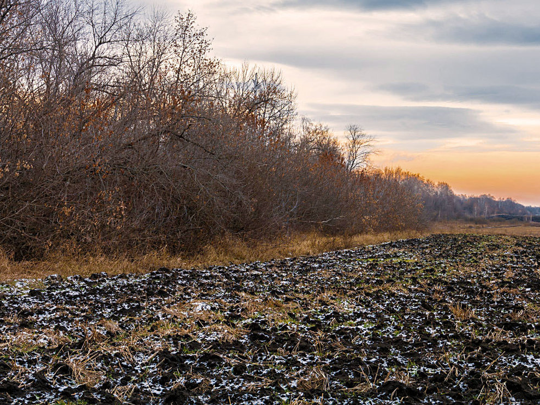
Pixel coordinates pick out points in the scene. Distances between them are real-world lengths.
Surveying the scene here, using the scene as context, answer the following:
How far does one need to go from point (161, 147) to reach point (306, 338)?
348 inches

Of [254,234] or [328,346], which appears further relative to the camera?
[254,234]

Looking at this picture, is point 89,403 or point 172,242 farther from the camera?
point 172,242

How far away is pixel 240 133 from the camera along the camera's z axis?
16.7 metres

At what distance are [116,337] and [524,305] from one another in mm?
6432

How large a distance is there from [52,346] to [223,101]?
1501 centimetres

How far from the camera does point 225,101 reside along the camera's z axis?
19604mm

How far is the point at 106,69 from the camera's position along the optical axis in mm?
15126

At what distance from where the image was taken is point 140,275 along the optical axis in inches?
410

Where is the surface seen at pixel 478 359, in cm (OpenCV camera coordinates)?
(224, 170, 530)

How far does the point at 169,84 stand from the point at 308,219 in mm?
10585

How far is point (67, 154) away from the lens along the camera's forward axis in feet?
35.9

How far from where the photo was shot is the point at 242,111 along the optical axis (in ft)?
63.9

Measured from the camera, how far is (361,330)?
647 centimetres

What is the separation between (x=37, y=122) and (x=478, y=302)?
9570 mm

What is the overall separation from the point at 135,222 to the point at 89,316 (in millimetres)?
5526

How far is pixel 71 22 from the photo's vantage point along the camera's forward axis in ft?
47.1

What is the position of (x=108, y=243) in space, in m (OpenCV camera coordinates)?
(-3.82, 0.97, 11.58)

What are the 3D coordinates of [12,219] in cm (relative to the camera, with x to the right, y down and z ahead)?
(-530, 34, 1007)

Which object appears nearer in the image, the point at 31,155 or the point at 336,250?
the point at 31,155

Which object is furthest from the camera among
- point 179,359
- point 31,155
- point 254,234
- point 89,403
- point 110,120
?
point 254,234

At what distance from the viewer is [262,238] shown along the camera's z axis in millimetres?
16562

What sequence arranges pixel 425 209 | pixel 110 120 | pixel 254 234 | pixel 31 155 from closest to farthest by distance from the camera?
pixel 31 155
pixel 110 120
pixel 254 234
pixel 425 209
